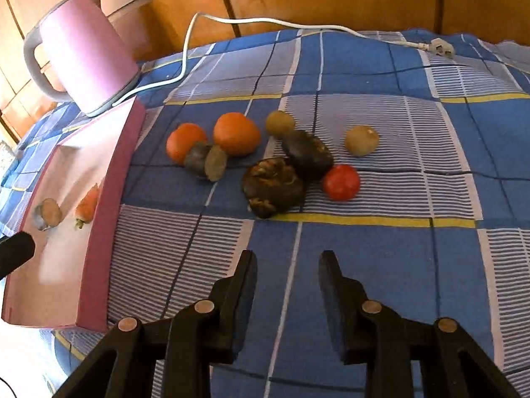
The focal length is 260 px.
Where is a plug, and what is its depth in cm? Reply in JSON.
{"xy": [441, 48], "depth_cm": 27.3}
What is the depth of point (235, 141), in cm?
20.6
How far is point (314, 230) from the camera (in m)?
0.172
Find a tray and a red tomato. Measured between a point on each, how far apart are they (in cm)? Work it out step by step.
Tray: at (110, 189), depth ≈ 20.1 cm
Red tomato: at (341, 181), depth ≈ 17.1 cm
Offset in the image plane ≈ 20.3 cm
Depth offset = 20.1 - 17.1 = 3.0 cm
Total distance = sqrt(offset in the image plane^2 + depth offset^2) = sqrt(20.3^2 + 3.0^2) = 20.5 cm
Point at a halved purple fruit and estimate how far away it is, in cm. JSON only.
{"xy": [207, 160], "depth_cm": 19.6}
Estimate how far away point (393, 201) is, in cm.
17.6
